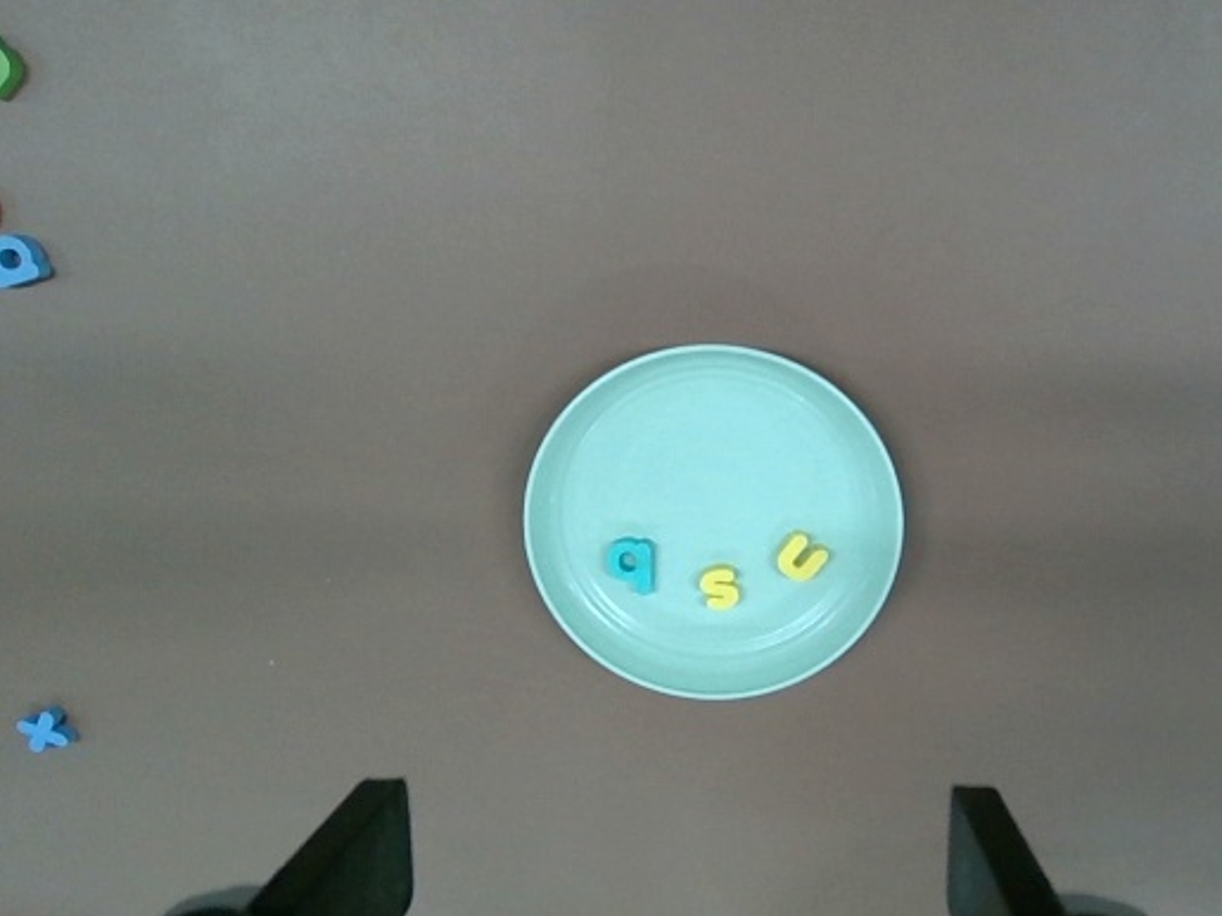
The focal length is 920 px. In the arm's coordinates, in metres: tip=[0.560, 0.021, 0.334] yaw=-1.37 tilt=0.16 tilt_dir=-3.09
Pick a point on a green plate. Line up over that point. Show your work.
Green plate: at (694, 447)
Where the gripper would land: (735, 413)
Error right in the picture ≈ -0.022 m
Error up in the picture ≈ -0.019 m
Picture right, in the arm's axes = (cos(yaw), sin(yaw)) = (cos(-1.37), sin(-1.37)) = (0.199, -0.980)
Picture up, in the arm's axes = (-sin(yaw), cos(yaw)) = (0.980, 0.199)
Move = error right × picture right + error up × picture up = -0.022 × (0.199, -0.980) + (-0.019) × (0.980, 0.199) = (-0.023, 0.018) m
Target = tip + move = (0.560, 0.021) + (-0.023, 0.018) = (0.537, 0.039) m
Distance to move = √((-0.023)² + 0.018²) = 0.029 m
Already lined up (within 0.02 m)? 0.029 ≥ 0.02, so no
